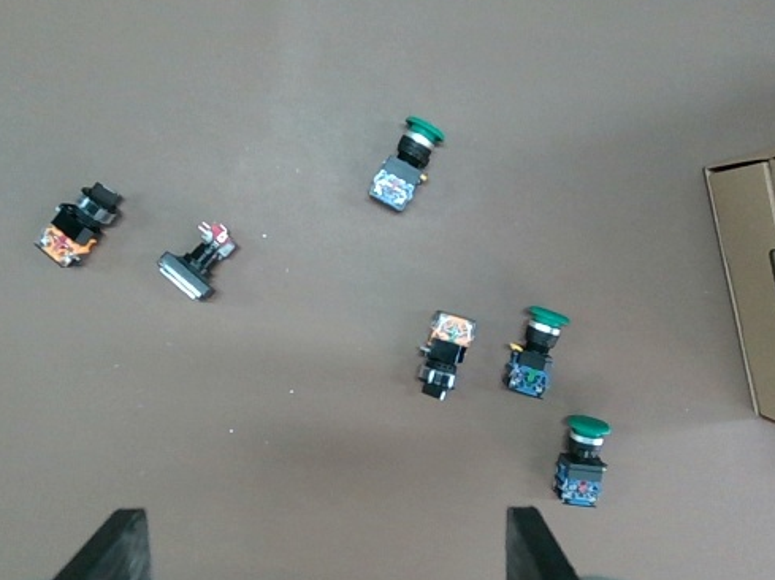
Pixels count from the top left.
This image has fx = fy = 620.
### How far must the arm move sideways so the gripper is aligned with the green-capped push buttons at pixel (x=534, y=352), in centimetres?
16.4 cm to the right

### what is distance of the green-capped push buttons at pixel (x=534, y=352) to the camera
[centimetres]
About 55.2 cm

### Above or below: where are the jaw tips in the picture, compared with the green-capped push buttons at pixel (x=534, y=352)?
Below

